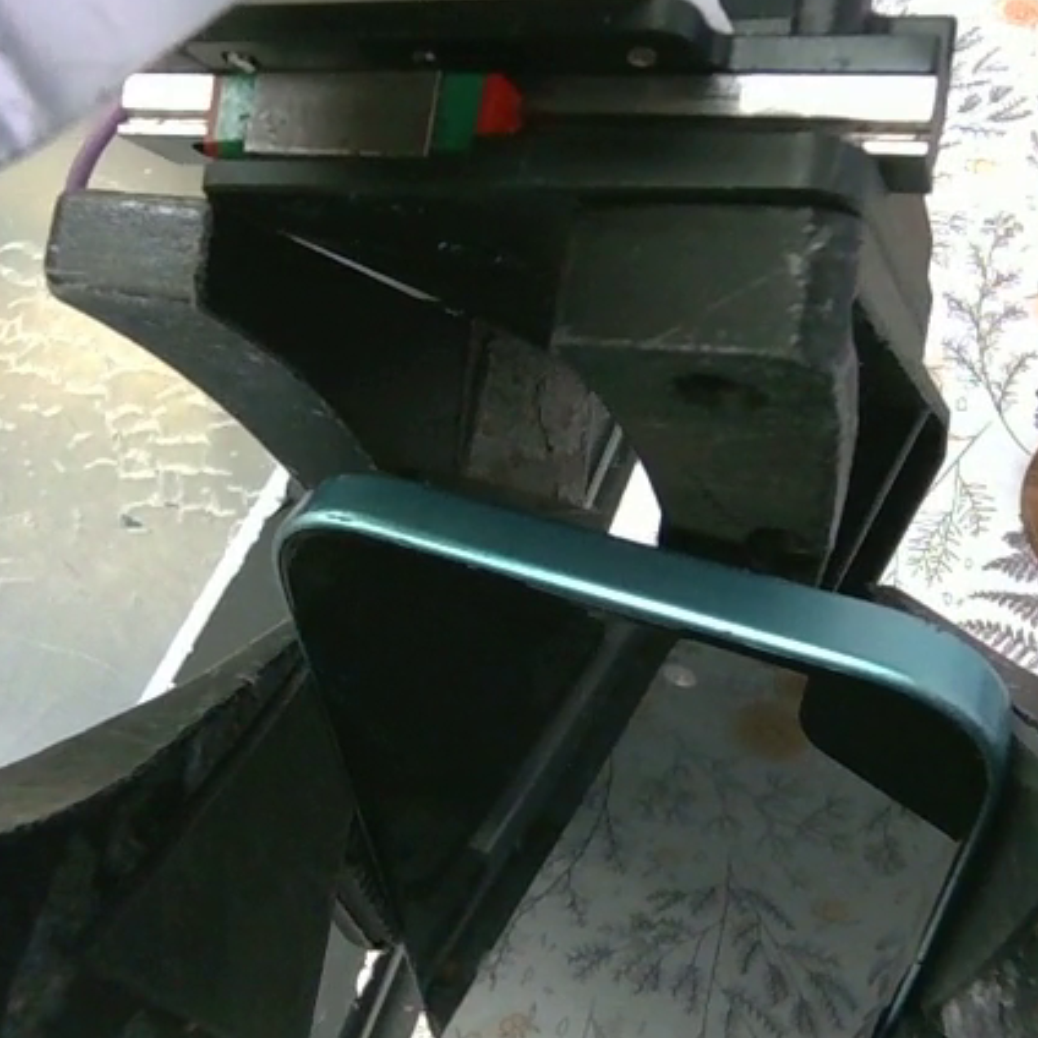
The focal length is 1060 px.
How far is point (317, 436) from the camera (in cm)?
12.2
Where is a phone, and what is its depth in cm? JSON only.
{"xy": [733, 799], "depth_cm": 10.9}
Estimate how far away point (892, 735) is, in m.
0.09
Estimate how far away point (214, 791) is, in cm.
9.2
